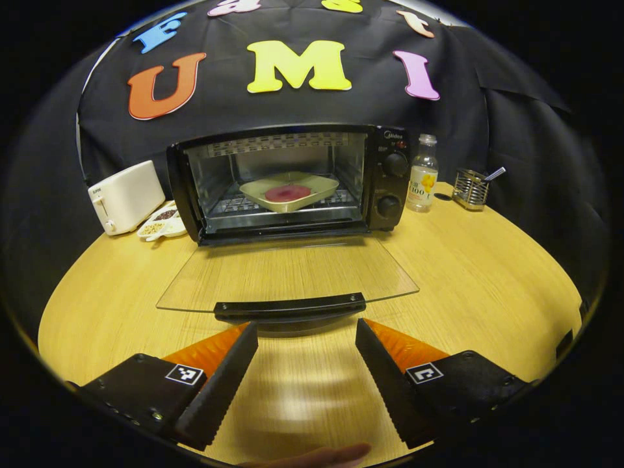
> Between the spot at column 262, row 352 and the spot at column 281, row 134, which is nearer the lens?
In the comparison between the spot at column 281, row 134 and the spot at column 262, row 352, the closer to the camera is the spot at column 262, row 352.
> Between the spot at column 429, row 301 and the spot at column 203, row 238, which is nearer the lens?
In the comparison between the spot at column 203, row 238 and the spot at column 429, row 301, the closer to the camera is the spot at column 429, row 301.
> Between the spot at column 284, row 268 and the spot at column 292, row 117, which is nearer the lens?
In the comparison between the spot at column 292, row 117 and the spot at column 284, row 268, the closer to the camera is the spot at column 284, row 268.
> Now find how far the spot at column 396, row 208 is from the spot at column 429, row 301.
Measured in 3D, the distance from the spot at column 429, row 301 to the spot at column 396, row 208 is 0.154 m.
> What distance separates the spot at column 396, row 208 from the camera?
The range from the camera to the spot at column 396, row 208 is 0.284 m.
